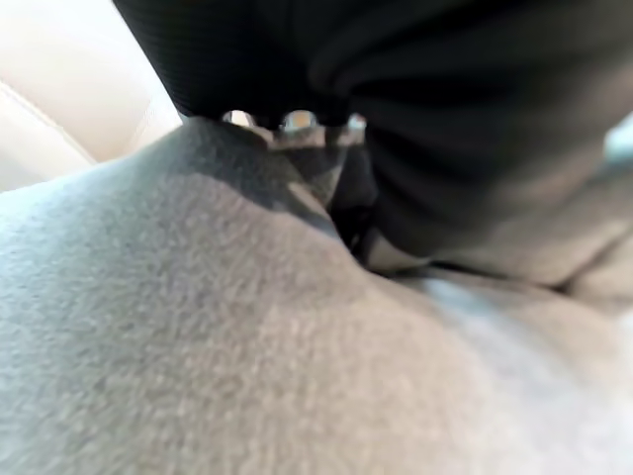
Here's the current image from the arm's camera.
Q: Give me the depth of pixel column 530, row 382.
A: 0.075 m
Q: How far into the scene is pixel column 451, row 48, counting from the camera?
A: 0.044 m
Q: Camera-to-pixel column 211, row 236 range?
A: 0.078 m
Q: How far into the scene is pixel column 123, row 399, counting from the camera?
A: 0.061 m
